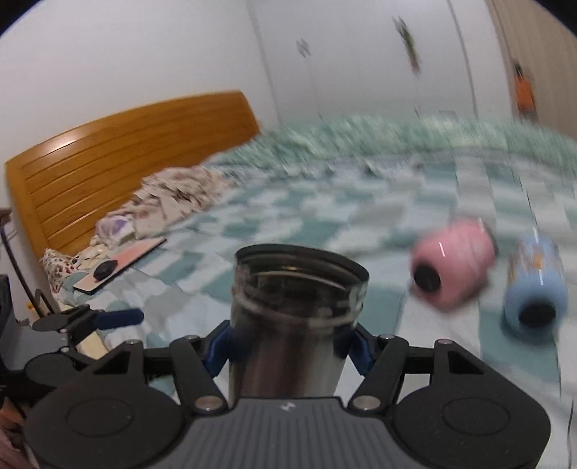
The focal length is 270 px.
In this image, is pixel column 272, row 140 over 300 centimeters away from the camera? No.
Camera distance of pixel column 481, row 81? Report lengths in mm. ~1188 millimeters.
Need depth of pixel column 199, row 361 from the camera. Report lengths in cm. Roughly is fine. ~8 centimeters.
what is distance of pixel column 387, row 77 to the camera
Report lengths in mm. ~1581 millimeters.
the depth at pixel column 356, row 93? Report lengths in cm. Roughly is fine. ~179 centimeters.
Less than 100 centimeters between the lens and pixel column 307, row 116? No.
